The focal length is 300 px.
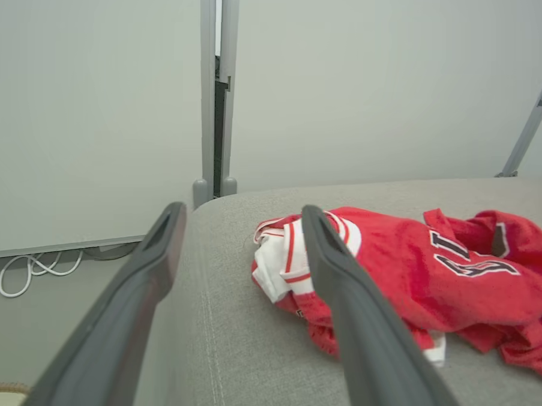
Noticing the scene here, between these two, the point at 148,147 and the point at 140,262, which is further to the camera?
the point at 148,147

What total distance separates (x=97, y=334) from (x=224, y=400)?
214 mm

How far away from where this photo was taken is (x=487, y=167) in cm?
110.2

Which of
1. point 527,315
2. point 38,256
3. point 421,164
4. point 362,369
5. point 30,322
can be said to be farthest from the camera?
point 421,164

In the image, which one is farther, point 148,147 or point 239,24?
point 148,147

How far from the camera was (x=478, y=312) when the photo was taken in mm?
222

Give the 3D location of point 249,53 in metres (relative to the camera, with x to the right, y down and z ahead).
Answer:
(-0.047, -0.331, 0.634)

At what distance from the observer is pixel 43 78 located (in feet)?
1.715

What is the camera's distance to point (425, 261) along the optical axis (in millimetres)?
232

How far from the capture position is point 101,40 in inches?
20.80

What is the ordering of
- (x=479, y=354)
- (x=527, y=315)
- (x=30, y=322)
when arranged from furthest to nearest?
(x=30, y=322) > (x=479, y=354) > (x=527, y=315)

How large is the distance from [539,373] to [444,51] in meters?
0.803

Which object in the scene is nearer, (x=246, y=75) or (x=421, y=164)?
(x=246, y=75)

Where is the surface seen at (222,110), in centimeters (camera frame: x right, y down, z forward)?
(-11.5, -22.1, 68.5)

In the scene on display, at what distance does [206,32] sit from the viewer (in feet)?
1.924

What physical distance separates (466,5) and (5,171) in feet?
3.814

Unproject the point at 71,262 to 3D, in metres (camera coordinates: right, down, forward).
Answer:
(-0.551, 0.165, 0.759)

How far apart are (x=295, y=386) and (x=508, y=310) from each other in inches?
6.60

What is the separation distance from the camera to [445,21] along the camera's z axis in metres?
0.741

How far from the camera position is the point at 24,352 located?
54.1 centimetres

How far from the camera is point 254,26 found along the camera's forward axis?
1.995 ft

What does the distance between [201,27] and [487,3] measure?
73.4 cm

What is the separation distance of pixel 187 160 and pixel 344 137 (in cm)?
43.6
